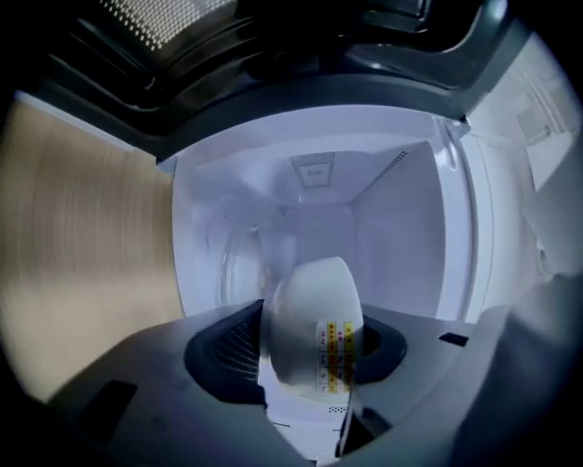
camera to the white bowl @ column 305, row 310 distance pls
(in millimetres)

77

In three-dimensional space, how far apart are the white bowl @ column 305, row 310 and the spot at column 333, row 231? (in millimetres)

260

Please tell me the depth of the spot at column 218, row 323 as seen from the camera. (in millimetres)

67

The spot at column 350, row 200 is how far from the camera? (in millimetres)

288

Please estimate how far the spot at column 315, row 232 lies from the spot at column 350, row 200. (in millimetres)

108

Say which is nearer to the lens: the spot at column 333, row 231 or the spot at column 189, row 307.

spot at column 189, row 307

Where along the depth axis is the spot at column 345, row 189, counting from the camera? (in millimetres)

231

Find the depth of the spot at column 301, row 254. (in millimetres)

332

